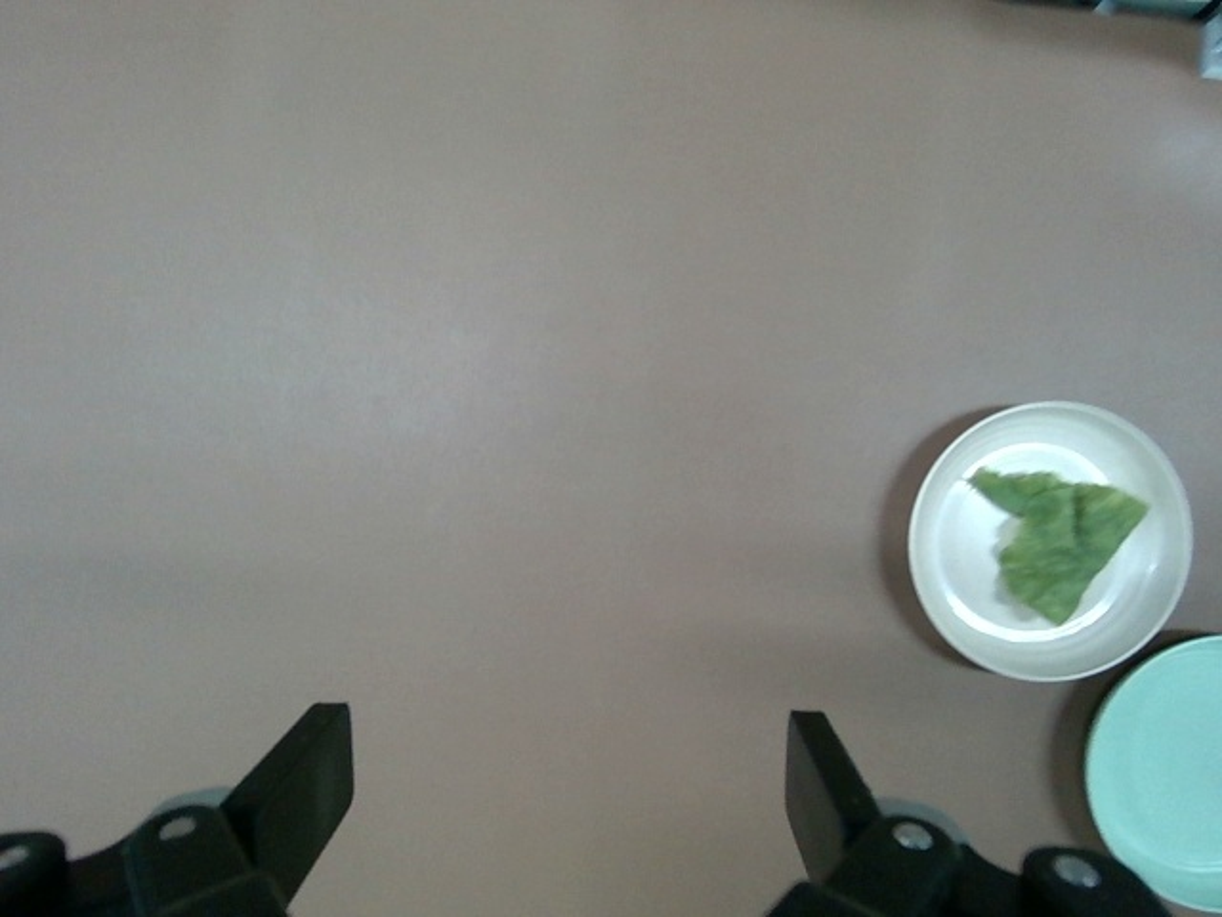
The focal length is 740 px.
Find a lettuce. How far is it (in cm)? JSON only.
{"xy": [1058, 539], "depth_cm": 52.4}
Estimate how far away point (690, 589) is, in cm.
54.4
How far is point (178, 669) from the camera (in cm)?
54.8
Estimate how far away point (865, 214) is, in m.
0.538
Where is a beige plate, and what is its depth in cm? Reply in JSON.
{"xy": [955, 574], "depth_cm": 53.2}
